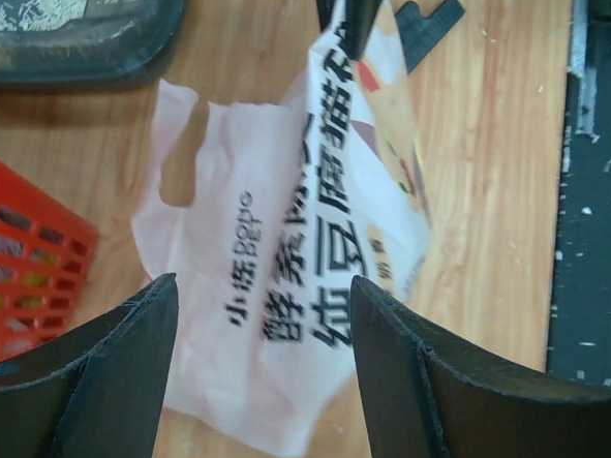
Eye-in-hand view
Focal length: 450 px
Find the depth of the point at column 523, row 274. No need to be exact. 37 cm
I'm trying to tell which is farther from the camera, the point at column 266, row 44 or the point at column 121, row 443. The point at column 266, row 44
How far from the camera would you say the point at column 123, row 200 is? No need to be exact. 37 cm
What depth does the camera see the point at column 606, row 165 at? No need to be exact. 39 cm
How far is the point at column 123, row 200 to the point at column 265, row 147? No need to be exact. 20 cm
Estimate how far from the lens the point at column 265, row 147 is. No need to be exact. 23 cm
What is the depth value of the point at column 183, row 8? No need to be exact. 33 cm
